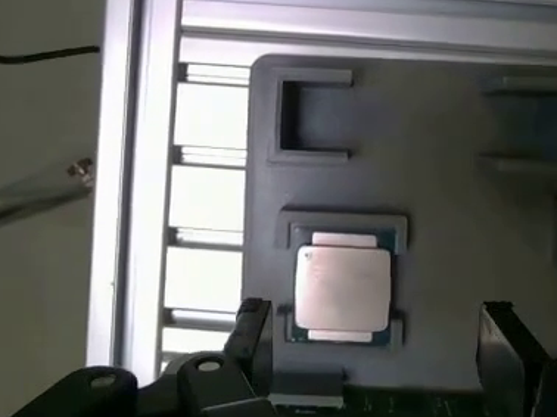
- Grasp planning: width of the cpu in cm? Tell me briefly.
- Around 4.4 cm across.
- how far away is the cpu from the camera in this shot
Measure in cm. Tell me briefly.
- 25.8 cm, roughly.
